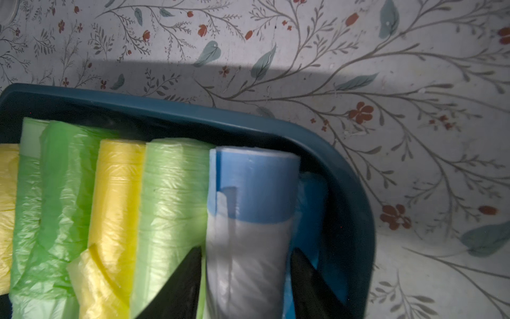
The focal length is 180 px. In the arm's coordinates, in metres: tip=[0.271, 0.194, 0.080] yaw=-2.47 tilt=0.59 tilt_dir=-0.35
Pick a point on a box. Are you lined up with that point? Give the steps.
Box: at (193, 113)
Where the gripper would land: (274, 219)
Offset right in the image ≈ -0.032 m
Offset up in the image ≈ 0.074 m
Image right, in the arm's axes = (cos(yaw), sin(yaw)) = (cos(-2.47), sin(-2.47)) = (-0.783, -0.622)
Image up, in the arm's axes = (-sin(yaw), cos(yaw)) = (0.622, -0.783)
Move = offset right · image right + offset up · image up = -0.032 · (-0.783, -0.622) + 0.074 · (0.622, -0.783) = (0.071, -0.038) m
Target = tip + move = (0.271, 0.194) + (0.071, -0.038) = (0.342, 0.156) m
Distance to move = √(0.071² + (-0.038)²) = 0.081 m
Lined up (within 0.02 m)? 0.081 ≥ 0.02, so no
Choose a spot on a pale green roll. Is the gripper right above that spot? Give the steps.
Pale green roll: at (171, 193)
Where the gripper would land: (274, 219)
Offset right in the image ≈ -0.039 m
Offset up in the image ≈ 0.032 m
Image right, in the arm's axes = (cos(yaw), sin(yaw)) = (cos(-2.47), sin(-2.47)) = (-0.783, -0.622)
Image up, in the arm's axes = (-sin(yaw), cos(yaw)) = (0.622, -0.783)
Move = offset right · image right + offset up · image up = -0.039 · (-0.783, -0.622) + 0.032 · (0.622, -0.783) = (0.050, -0.001) m
Target = tip + move = (0.271, 0.194) + (0.050, -0.001) = (0.321, 0.193) m
Distance to move = √(0.050² + (-0.001)²) = 0.050 m
Lined up (within 0.02 m)? 0.050 ≥ 0.02, so no
